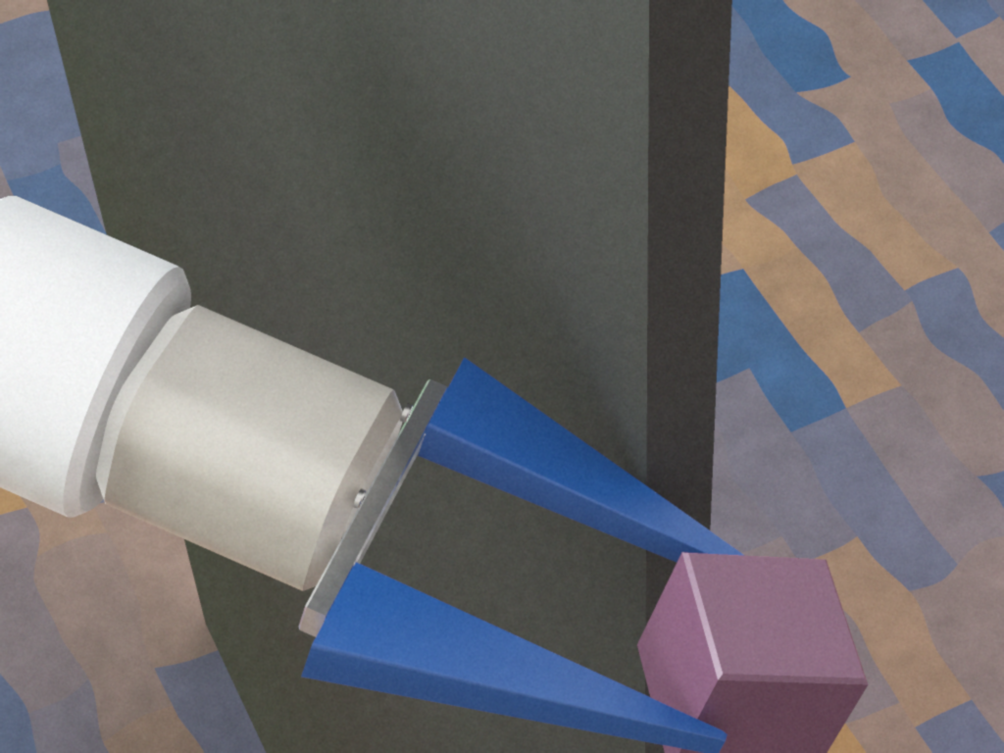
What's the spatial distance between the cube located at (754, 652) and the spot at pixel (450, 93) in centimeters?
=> About 18.8 centimeters
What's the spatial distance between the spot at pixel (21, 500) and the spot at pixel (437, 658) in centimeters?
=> About 152.9 centimeters
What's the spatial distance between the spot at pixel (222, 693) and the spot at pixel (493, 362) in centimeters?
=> About 122.1 centimeters
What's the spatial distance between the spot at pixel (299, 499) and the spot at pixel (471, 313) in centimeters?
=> About 17.1 centimeters
